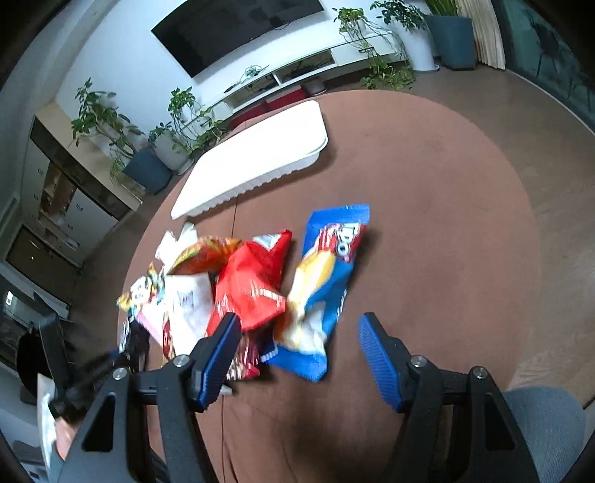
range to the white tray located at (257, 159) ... 0.32 metres
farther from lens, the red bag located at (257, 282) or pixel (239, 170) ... Pixel (239, 170)
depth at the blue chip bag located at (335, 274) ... 0.16 metres
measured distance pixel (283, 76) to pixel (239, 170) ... 1.91 metres
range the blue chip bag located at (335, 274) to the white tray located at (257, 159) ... 0.24 metres
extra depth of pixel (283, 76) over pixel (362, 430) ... 1.43 metres
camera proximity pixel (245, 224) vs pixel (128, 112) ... Pixel (245, 224)
